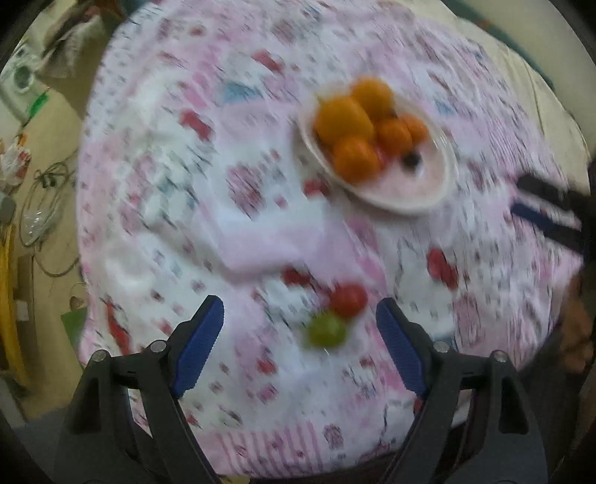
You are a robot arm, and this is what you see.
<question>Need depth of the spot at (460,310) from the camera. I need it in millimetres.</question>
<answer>Approx. 196 millimetres.</answer>
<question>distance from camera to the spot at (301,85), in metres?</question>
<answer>Approx. 0.240 metres.</answer>
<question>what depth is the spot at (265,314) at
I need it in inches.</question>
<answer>Approx. 6.7 inches.</answer>
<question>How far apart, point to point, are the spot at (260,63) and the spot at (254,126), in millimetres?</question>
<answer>Approx. 129 millimetres.</answer>
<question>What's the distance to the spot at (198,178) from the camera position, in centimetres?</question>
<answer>Approx. 17.8 centimetres.</answer>
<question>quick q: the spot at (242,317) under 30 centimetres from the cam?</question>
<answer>Yes.</answer>
